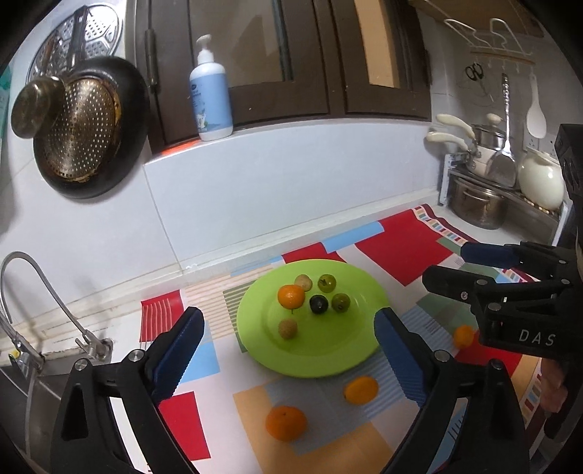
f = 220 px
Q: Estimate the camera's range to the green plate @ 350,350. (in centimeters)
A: Looks like 24.7 centimeters.
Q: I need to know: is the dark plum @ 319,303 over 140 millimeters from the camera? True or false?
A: True.
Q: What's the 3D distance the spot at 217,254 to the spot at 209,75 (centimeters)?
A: Estimated: 30.9 centimeters.
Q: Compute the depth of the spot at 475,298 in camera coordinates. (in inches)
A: The camera is 3.2 inches from the spot at 475,298.
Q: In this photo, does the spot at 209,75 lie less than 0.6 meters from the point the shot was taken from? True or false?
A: True.
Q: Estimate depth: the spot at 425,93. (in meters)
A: Its depth is about 0.464 meters.
